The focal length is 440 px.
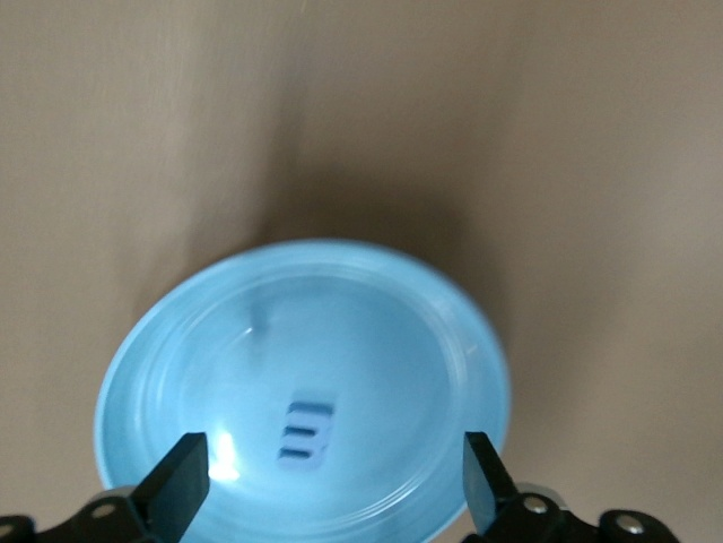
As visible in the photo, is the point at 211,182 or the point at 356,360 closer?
the point at 211,182

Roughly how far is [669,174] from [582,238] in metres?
0.056

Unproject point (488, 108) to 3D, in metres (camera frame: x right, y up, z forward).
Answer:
(0.057, 0.078, 0.201)

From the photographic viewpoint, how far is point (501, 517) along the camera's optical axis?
0.332 feet

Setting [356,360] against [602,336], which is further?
[602,336]

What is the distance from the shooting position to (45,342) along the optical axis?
0.653ft

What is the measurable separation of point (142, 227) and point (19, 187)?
0.160 feet

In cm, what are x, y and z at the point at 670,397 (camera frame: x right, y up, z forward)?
(19.4, -7.7, 27.5)

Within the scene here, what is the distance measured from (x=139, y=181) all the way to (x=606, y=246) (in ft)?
0.761

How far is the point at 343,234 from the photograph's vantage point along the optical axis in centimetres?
20.7

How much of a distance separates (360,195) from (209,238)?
0.071 meters

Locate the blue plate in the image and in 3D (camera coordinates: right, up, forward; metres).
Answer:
(373,329), at (0.004, -0.026, 0.218)

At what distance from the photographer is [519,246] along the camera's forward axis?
8.84 inches

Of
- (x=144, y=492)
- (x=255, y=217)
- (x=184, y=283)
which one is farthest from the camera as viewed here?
(x=255, y=217)

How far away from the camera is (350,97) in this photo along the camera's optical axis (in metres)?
0.190

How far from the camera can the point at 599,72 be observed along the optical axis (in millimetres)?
205

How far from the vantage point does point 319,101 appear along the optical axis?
18.8 centimetres

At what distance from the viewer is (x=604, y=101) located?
0.209 metres
